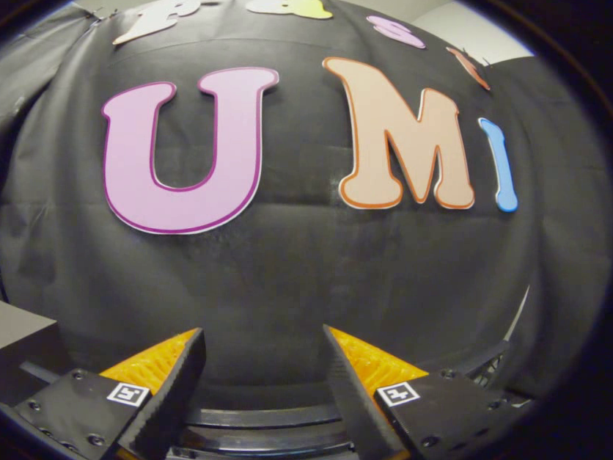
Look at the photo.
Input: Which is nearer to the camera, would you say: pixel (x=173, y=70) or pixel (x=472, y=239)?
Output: The nearer one is pixel (x=173, y=70).
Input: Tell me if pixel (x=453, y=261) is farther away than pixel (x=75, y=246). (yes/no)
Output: yes
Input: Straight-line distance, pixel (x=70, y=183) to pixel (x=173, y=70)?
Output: I get 9.5 inches.
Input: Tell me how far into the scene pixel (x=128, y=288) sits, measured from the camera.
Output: It's roughly 9.5 inches from the lens.
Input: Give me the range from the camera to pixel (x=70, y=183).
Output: 8.4 inches, roughly.
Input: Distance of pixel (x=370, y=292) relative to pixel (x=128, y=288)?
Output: I'd say 12.5 inches.
